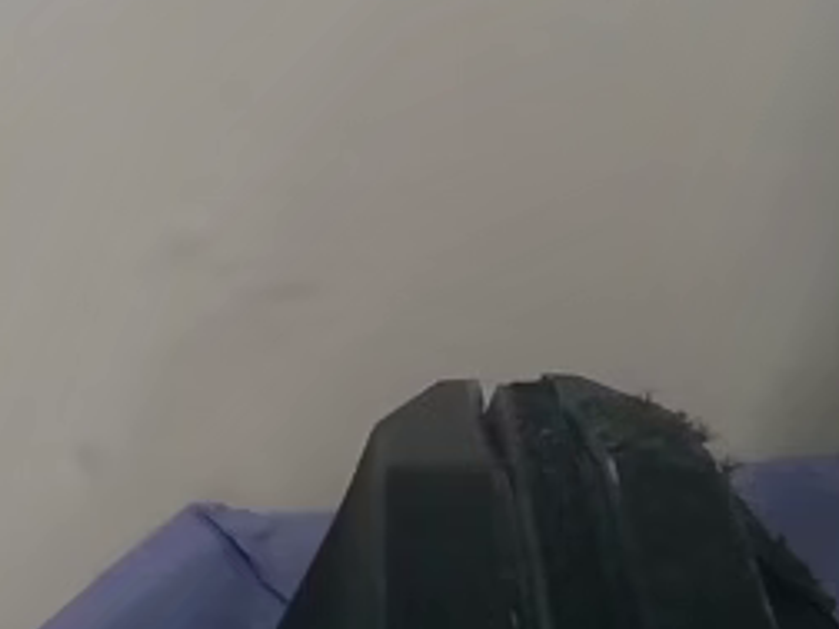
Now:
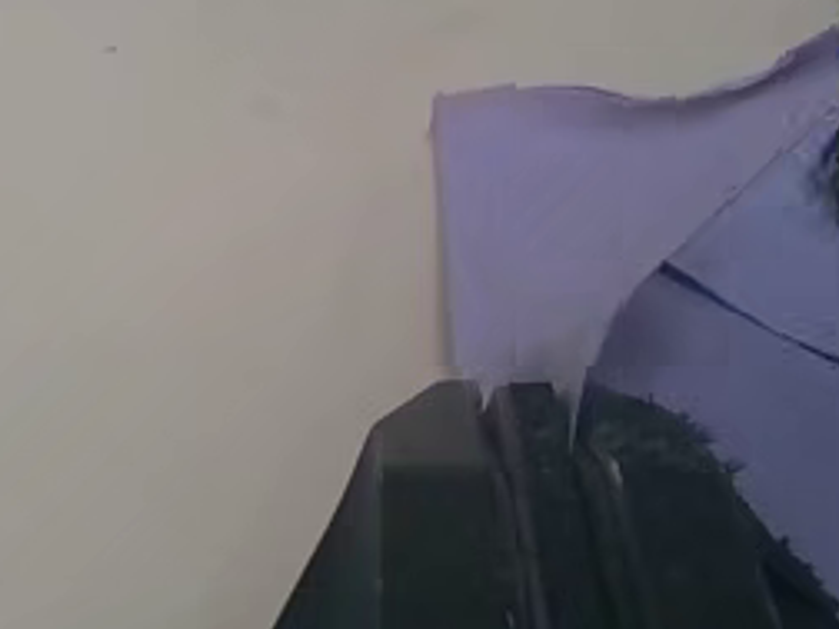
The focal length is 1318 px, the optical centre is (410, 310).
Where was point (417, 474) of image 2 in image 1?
on the gripper
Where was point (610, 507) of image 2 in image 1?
on the gripper
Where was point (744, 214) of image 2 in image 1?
hidden
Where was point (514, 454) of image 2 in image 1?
on the gripper
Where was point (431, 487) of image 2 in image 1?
on the gripper
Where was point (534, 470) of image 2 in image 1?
on the gripper
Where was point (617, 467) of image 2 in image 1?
on the gripper
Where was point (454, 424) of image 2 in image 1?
on the gripper
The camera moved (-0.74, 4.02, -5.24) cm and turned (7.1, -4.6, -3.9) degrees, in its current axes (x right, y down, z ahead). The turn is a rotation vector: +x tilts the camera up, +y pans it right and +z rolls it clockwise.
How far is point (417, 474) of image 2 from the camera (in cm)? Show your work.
Match in image 1: it moves with the camera, so can't triangulate
Depth by eye ≈ 7.3 cm
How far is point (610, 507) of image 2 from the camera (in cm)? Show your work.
Match in image 1: it moves with the camera, so can't triangulate
Depth by eye ≈ 7.0 cm
